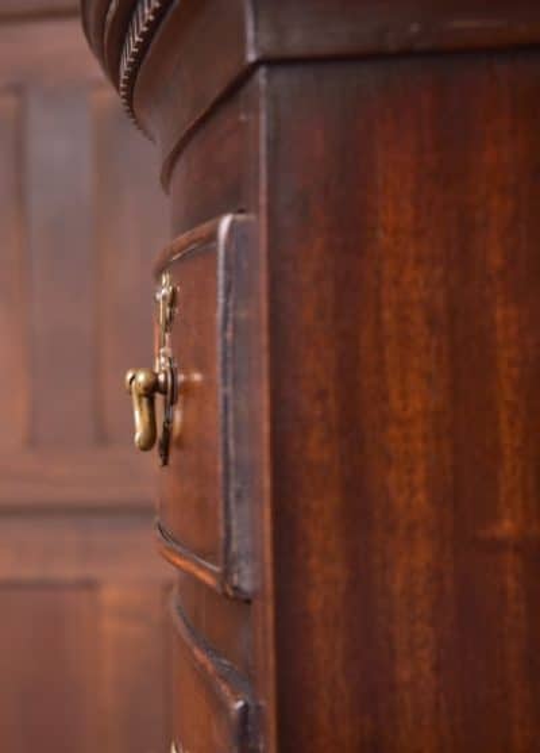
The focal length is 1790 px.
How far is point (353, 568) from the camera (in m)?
0.653
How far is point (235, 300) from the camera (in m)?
0.682
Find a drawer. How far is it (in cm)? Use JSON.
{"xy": [213, 404], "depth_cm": 70.3}
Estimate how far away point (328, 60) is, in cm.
65.2
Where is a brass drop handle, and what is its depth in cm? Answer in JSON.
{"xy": [146, 403], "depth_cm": 79.8}
